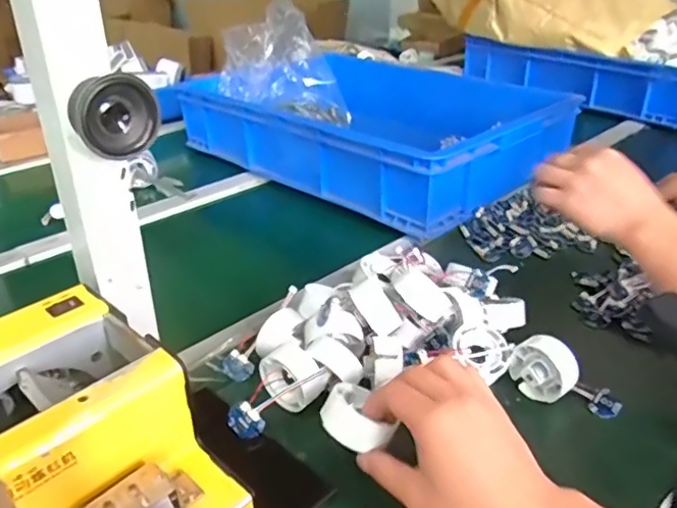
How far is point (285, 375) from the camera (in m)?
0.472
